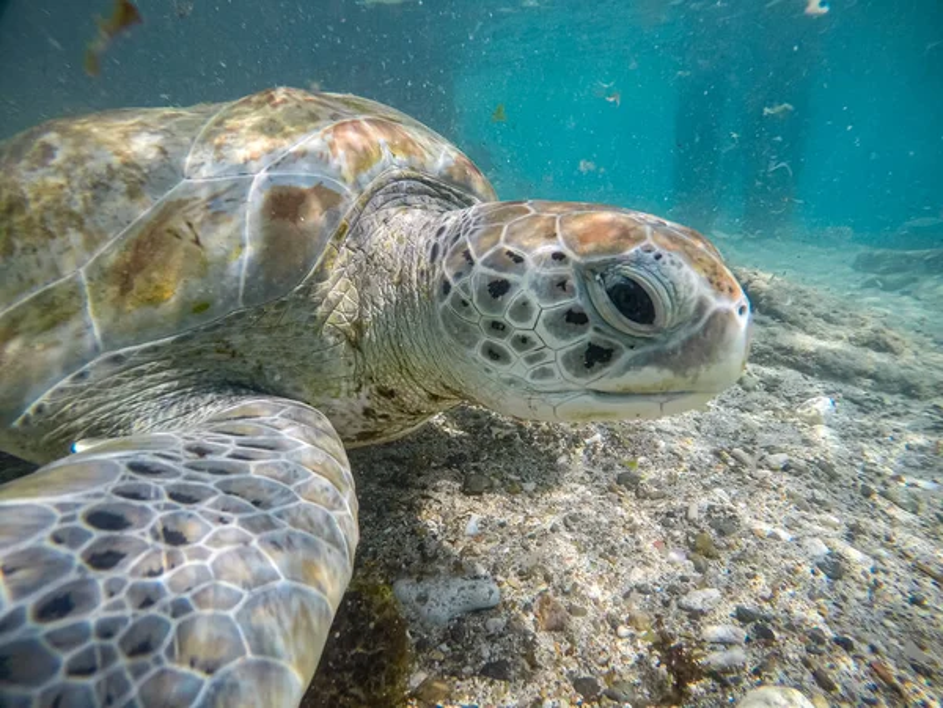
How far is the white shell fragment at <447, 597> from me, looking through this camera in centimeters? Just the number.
28.0

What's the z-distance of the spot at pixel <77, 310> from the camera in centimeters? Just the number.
30.8

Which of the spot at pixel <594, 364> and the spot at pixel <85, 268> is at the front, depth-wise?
spot at pixel <594, 364>

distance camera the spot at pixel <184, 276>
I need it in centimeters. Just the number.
31.3

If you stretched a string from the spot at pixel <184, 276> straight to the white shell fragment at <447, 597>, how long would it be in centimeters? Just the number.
21.6

